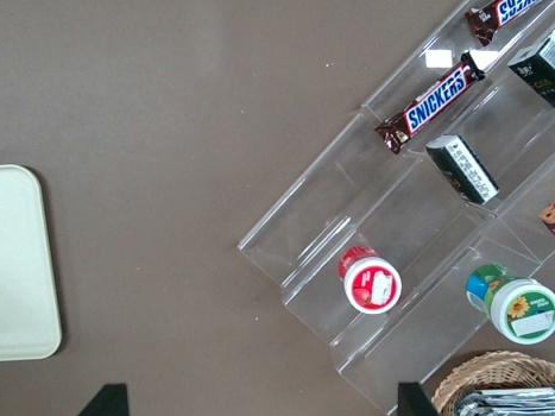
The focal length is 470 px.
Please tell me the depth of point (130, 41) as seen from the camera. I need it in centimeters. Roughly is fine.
59 cm

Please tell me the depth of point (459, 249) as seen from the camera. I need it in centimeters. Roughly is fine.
51 cm

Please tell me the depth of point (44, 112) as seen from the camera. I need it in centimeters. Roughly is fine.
61 cm

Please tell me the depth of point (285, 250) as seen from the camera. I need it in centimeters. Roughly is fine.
61 cm

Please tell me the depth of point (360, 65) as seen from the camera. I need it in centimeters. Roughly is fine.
58 cm

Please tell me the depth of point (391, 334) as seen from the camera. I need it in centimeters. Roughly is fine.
53 cm

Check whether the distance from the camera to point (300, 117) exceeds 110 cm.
no

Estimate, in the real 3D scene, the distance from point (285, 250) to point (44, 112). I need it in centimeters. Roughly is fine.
35 cm

